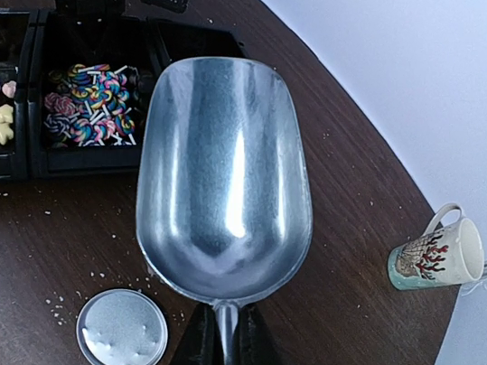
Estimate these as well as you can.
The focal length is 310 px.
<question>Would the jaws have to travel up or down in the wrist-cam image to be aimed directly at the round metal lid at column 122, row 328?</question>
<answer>Direction: down.</answer>
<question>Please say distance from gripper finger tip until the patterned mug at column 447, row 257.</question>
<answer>Looks like 15.1 in.</answer>
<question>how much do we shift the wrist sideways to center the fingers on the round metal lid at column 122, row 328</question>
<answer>Approximately 3.8 in left.</answer>
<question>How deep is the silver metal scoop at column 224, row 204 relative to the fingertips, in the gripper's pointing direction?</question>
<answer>1.1 in along the approach axis.</answer>
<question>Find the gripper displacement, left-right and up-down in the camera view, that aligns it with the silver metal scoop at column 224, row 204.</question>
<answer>Adjust 0.0 in left and 1.1 in up.</answer>
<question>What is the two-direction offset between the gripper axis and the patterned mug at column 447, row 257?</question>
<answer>You'd move 11.8 in right and 6.7 in down.</answer>
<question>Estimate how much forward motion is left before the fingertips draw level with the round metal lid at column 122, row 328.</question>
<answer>3.8 in from the fingertips.</answer>
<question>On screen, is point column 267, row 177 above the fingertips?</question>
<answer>Yes.</answer>
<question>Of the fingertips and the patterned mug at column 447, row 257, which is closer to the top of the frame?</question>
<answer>The patterned mug at column 447, row 257 is nearer the top of the frame than the fingertips.</answer>
